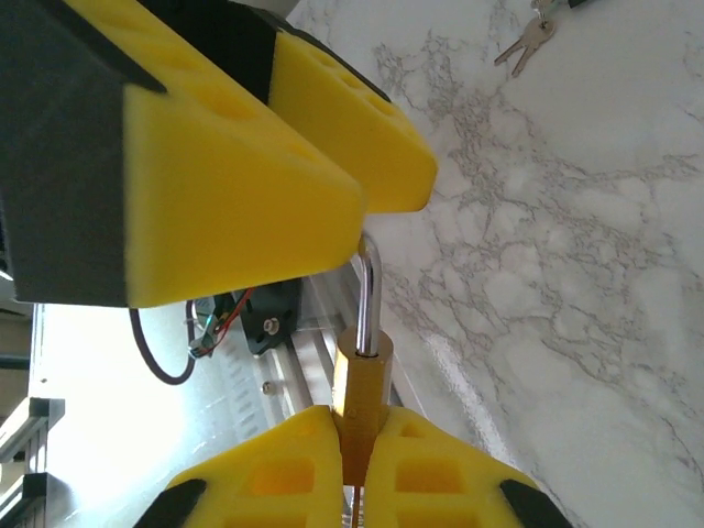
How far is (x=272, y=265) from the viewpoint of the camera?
2.76 inches

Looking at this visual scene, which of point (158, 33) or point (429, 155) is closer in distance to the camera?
point (158, 33)

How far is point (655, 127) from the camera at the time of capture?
22.3 centimetres

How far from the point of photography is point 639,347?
20.3 cm

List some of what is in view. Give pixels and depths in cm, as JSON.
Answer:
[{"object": "key", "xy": [526, 42], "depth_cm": 28.3}, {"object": "padlock", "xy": [360, 369], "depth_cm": 8.1}]

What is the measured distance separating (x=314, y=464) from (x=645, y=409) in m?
0.192

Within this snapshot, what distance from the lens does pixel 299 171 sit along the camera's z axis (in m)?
0.066

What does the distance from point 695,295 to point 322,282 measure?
235 mm

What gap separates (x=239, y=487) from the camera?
6.3 cm

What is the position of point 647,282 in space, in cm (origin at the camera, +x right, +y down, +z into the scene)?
(14.3, 0.7, 20.8)

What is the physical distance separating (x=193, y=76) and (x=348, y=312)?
26.2cm

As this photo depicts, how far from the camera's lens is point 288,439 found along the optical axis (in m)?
0.077

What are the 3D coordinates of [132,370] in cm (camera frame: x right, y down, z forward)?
(-25.9, 12.1, 50.8)

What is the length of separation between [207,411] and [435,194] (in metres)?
0.284

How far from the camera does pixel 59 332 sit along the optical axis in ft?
2.285

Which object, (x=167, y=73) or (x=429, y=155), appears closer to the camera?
(x=167, y=73)

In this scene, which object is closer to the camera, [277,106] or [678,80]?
[277,106]

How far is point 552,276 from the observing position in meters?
0.236
